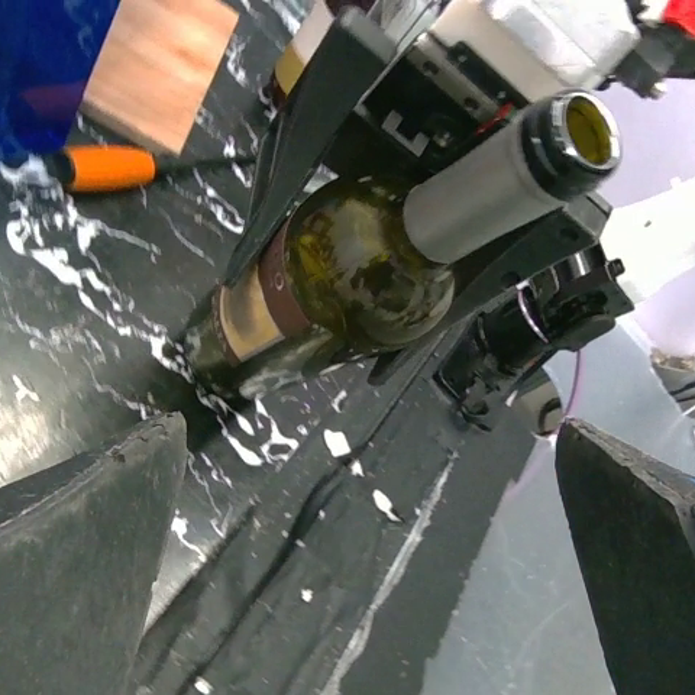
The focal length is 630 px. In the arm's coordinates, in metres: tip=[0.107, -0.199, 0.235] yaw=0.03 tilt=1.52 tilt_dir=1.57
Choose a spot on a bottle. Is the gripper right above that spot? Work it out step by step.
Bottle: at (345, 290)
Going straight down, the gripper lands at: (83, 615)
Gap right in the image ≈ 0.019 m
Gap up in the image ≈ 0.083 m
Image right, in the arm's axes = (cos(yaw), sin(yaw)) = (cos(0.03), sin(0.03)) = (1.000, 0.030)
Image up, in the arm's axes = (-sin(yaw), cos(yaw)) = (-0.030, 1.000)
Move = gap right × image right + gap up × image up = 0.019 × (1.000, 0.030) + 0.083 × (-0.030, 1.000) = (0.017, 0.084) m
New position = tip + move = (0.107, -0.199) + (0.017, 0.084) = (0.124, -0.115) m
Length of the move = √(0.017² + 0.084²) = 0.086 m
Lined up (within 0.02 m)? 0.086 ≥ 0.02, so no
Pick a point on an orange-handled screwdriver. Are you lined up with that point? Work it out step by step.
Orange-handled screwdriver: at (93, 167)
Going straight down, the gripper lands at: (83, 615)
Gap right in the image ≈ -0.072 m
Gap up in the image ≈ 0.250 m
Image right, in the arm's axes = (cos(yaw), sin(yaw)) = (cos(0.03), sin(0.03)) = (1.000, 0.030)
Image up, in the arm's axes = (-sin(yaw), cos(yaw)) = (-0.030, 1.000)
Move = gap right × image right + gap up × image up = -0.072 × (1.000, 0.030) + 0.250 × (-0.030, 1.000) = (-0.079, 0.248) m
New position = tip + move = (0.107, -0.199) + (-0.079, 0.248) = (0.028, 0.049) m
Length of the move = √((-0.079)² + 0.248²) = 0.260 m
Lined up (within 0.02 m)? 0.260 ≥ 0.02, so no
